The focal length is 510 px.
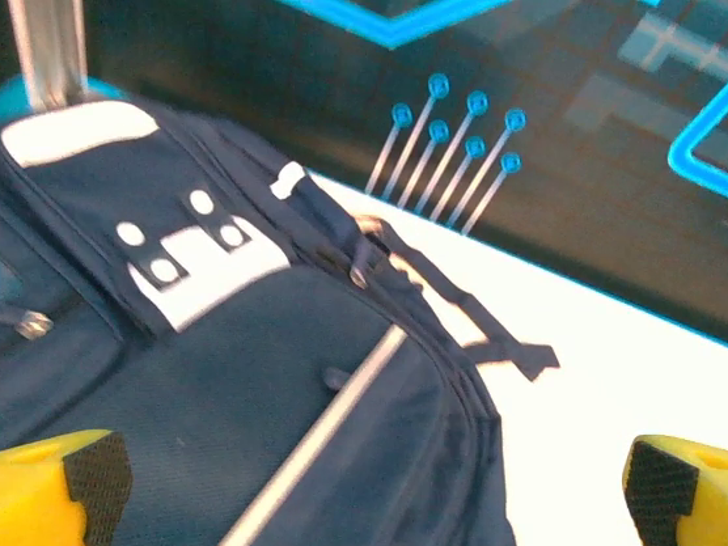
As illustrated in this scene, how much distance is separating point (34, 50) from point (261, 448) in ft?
1.364

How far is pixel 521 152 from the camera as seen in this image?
0.469 metres

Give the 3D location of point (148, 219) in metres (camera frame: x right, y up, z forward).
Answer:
(-0.144, 0.036, 0.340)

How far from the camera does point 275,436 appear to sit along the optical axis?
0.891 feet

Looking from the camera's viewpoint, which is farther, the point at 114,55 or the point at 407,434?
the point at 114,55

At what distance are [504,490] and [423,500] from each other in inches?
2.06

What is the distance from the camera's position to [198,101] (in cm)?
49.6

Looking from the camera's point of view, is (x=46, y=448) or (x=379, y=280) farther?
(x=379, y=280)

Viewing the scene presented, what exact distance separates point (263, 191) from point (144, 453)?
0.226 m

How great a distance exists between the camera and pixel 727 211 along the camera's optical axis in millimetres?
471

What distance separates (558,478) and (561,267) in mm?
249

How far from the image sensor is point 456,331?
0.434 metres

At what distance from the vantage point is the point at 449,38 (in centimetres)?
41.2

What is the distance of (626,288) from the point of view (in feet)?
1.834

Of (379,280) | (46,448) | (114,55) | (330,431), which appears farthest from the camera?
(114,55)

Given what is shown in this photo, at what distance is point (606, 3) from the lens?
0.373m

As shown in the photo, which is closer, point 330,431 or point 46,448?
point 46,448

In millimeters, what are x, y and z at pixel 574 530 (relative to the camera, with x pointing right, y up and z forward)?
(147, -181, 354)

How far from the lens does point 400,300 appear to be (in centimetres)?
38.5

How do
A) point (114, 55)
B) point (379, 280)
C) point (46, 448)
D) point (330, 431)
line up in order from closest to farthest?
point (46, 448) < point (330, 431) < point (379, 280) < point (114, 55)

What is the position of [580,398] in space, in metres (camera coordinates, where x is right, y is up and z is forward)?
(0.186, -0.108, 0.434)

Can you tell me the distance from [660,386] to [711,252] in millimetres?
148

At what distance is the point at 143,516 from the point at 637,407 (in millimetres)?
408
